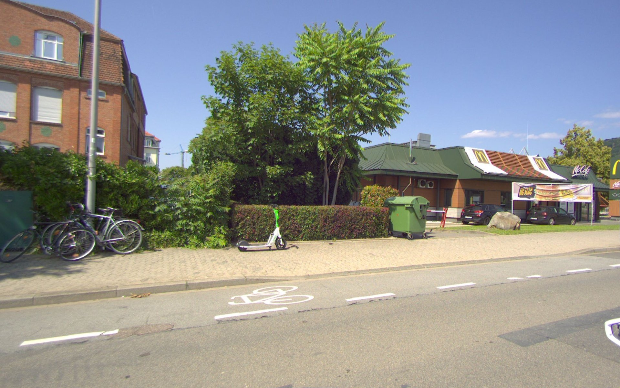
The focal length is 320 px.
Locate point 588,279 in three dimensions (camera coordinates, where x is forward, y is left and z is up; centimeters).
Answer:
(629, -546, -158)

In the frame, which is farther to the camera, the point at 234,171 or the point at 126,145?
the point at 126,145

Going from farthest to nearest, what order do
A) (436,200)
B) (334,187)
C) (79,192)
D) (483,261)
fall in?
(436,200) > (334,187) > (483,261) > (79,192)

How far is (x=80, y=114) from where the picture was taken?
78.2 feet

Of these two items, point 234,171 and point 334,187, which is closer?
point 234,171

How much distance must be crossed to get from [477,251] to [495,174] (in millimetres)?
15641

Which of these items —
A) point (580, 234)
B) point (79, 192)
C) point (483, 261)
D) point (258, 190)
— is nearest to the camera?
point (79, 192)

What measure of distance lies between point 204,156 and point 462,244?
332 inches

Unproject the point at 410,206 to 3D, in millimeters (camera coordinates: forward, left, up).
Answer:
(10781, -3335, -335)

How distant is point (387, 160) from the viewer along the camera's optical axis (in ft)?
70.6

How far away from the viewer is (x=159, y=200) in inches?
325

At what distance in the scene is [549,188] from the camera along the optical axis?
18.5 meters

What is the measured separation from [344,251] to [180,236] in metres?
4.21

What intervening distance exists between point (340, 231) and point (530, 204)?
2368 centimetres

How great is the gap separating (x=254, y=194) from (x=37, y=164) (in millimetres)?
5331

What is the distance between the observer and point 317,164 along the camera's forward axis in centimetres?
1167

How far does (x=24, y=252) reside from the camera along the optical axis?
21.5 ft

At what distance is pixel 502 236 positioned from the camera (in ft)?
39.3

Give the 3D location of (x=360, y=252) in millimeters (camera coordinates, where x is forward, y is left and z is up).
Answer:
(8261, -1261, -1396)

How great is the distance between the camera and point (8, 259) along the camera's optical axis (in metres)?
6.08

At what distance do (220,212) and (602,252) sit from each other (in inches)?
463

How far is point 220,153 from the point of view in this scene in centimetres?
1115

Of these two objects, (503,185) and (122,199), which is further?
(503,185)
